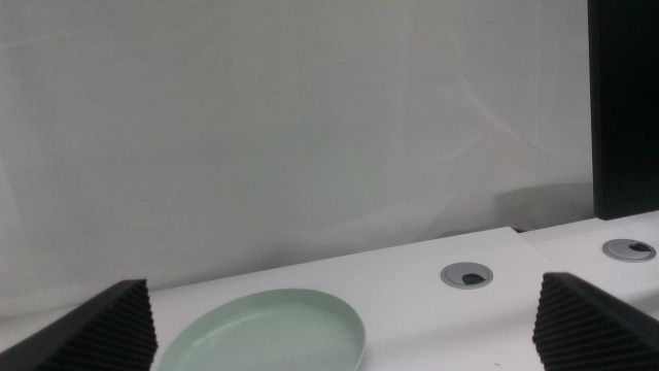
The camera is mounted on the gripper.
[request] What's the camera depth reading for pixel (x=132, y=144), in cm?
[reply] approx. 54.3 cm
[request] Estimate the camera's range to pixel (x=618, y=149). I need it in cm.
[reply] approx. 40.9 cm
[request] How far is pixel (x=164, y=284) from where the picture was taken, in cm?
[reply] approx. 60.1 cm
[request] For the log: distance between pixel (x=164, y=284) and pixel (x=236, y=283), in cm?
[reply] approx. 9.8 cm
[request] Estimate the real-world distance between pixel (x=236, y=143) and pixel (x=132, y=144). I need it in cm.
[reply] approx. 11.9 cm
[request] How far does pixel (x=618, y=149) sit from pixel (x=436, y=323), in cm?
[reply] approx. 22.5 cm
